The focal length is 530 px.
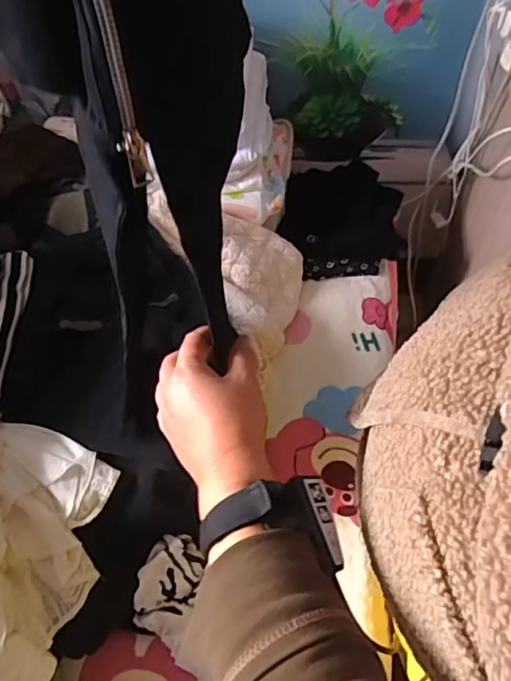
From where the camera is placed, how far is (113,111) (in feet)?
0.795

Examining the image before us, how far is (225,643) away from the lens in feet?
0.931

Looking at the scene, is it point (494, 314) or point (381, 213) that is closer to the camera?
point (494, 314)

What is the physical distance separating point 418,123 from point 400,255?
12.76 inches

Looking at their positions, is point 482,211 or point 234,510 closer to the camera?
point 234,510

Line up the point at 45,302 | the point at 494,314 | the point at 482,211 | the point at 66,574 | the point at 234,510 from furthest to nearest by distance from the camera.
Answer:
1. the point at 482,211
2. the point at 45,302
3. the point at 66,574
4. the point at 234,510
5. the point at 494,314

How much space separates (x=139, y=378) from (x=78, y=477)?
0.518 feet

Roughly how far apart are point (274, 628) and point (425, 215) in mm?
1189

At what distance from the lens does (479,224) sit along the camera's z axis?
3.656 feet

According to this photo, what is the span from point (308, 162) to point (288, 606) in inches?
44.95

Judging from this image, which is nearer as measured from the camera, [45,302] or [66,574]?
[66,574]

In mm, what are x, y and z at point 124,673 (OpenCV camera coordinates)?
(-184, 465, 739)

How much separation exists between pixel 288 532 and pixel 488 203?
3.078 feet

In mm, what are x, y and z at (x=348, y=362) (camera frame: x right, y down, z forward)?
(175, 42, 990)

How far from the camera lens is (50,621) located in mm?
668

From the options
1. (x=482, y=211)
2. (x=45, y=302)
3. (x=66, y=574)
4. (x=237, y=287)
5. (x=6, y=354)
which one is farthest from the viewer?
(x=482, y=211)

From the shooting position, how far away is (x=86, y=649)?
26.93 inches

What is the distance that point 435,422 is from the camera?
278mm

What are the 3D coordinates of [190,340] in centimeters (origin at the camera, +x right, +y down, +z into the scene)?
(-5.2, 0.0, 42.6)

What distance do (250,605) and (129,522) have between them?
0.482 metres

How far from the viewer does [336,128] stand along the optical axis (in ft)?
3.890

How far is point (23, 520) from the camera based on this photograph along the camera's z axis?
680mm

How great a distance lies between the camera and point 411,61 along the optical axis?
3.465ft
